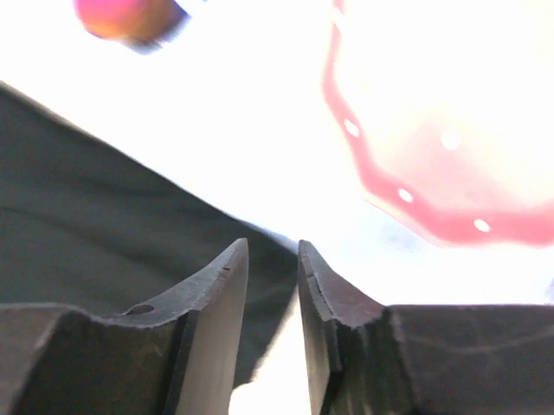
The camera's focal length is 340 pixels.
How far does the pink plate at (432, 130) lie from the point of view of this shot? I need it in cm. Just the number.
16.1

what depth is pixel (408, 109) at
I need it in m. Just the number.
0.158

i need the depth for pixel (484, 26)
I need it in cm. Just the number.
14.4

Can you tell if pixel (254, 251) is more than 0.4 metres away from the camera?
no

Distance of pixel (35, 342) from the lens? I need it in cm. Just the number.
3.1

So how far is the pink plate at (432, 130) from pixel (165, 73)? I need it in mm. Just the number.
128

